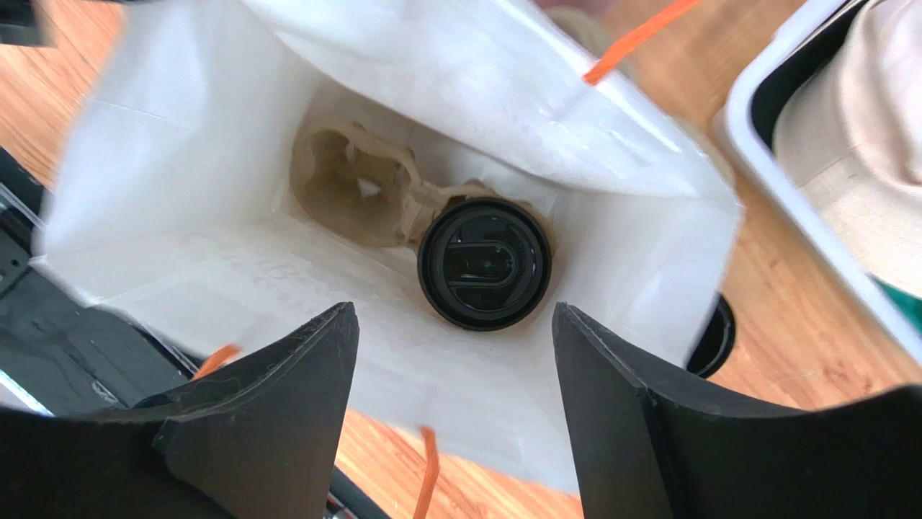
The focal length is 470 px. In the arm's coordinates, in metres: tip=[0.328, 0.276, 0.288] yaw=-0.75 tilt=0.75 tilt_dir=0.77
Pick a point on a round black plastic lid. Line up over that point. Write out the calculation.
Round black plastic lid: pixel (483, 264)
Going straight down, the gripper lands at: (444, 253)
Gap right in the picture ≈ 0.025 m
Gap up in the picture ≈ -0.007 m
Picture right, in the arm's axes = (cos(yaw), sin(yaw)) = (cos(-0.75), sin(-0.75)) = (0.732, -0.682)
Picture up, in the arm's axes = (-sin(yaw), cos(yaw)) = (0.682, 0.732)
Move = gap right × picture right + gap up × picture up = 0.025 × (0.732, -0.682) + (-0.007) × (0.682, 0.732) = (0.014, -0.022) m
Goal = tip + move = (0.328, 0.276) + (0.014, -0.022) = (0.342, 0.254) m
Distance to move = √(0.014² + (-0.022)²) = 0.026 m
Lined up before the move (within 0.02 m)? 0.026 ≥ 0.02, so no
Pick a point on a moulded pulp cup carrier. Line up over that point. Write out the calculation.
Moulded pulp cup carrier: pixel (356, 184)
Going straight down, the gripper lands at: (444, 253)
Gap right in the picture ≈ -0.073 m
Gap up in the picture ≈ 0.046 m
Picture right, in the arm's axes = (cos(yaw), sin(yaw)) = (cos(-0.75), sin(-0.75)) = (0.732, -0.682)
Picture up, in the arm's axes = (-sin(yaw), cos(yaw)) = (0.682, 0.732)
Move = gap right × picture right + gap up × picture up = -0.073 × (0.732, -0.682) + 0.046 × (0.682, 0.732) = (-0.022, 0.083) m
Goal = tip + move = (0.328, 0.276) + (-0.022, 0.083) = (0.306, 0.359) m
Distance to move = √((-0.022)² + 0.083²) = 0.086 m
Lined up before the move (within 0.02 m)? 0.086 ≥ 0.02, so no
